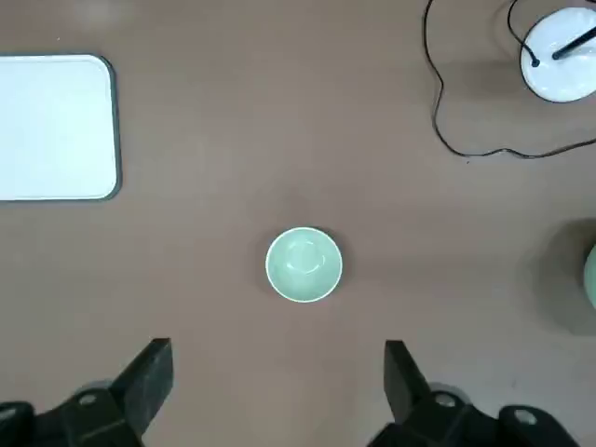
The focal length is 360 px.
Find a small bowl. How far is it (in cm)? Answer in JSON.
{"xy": [304, 265], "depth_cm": 61.2}
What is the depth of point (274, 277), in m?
0.593
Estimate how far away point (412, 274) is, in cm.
61.8
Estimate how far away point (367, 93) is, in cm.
59.0
